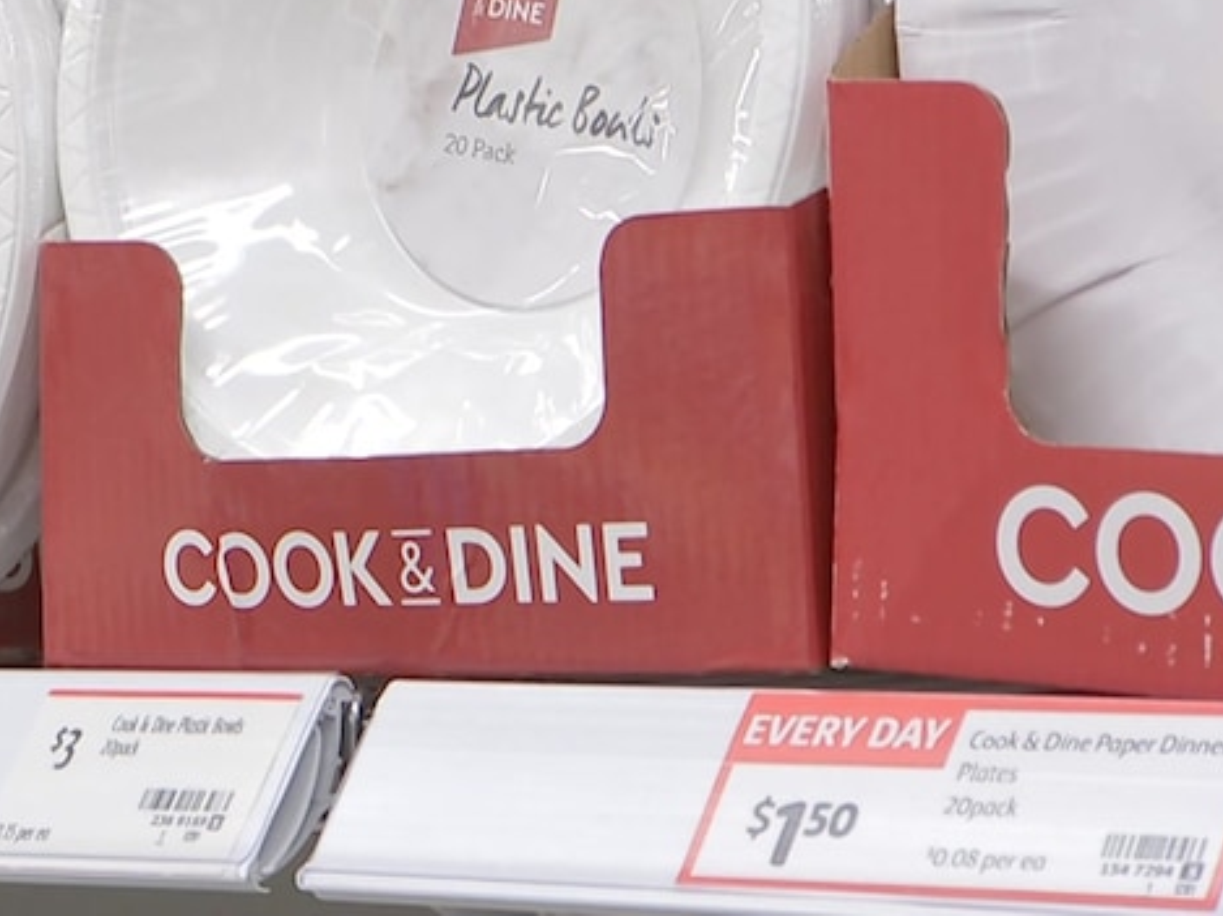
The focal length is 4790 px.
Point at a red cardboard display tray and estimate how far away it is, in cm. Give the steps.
Pixel: (462, 525)
Opposite edges: (48, 525), (830, 455)
Span in the image = √((830 - 48)² + (525 - 455)²) = 785 px
Physical span ≈ 15.3 cm
Distance from the camera = focal length × physical span / span in the image = 4790 × 15.3 / 785 = 93.4 cm
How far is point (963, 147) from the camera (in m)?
0.890
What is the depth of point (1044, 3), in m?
0.905
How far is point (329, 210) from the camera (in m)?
1.029
